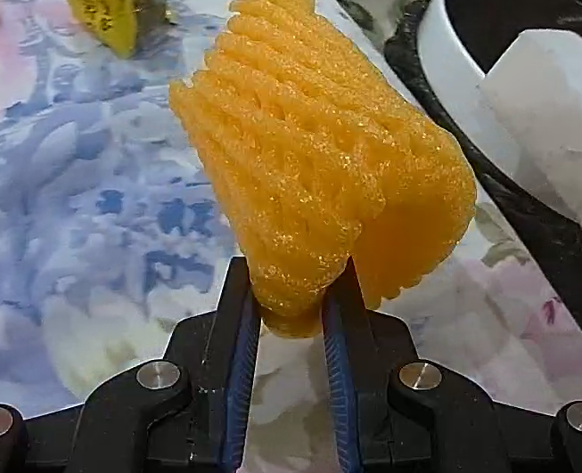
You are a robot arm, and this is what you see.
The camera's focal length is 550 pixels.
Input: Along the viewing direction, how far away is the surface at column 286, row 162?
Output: 10.0 centimeters
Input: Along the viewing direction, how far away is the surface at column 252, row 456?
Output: 15.4 centimeters
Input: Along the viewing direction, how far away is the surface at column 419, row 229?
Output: 11.7 centimeters
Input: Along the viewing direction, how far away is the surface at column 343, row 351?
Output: 9.0 centimeters
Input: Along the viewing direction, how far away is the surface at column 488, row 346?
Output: 19.2 centimeters
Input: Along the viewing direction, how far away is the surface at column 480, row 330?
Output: 19.4 centimeters
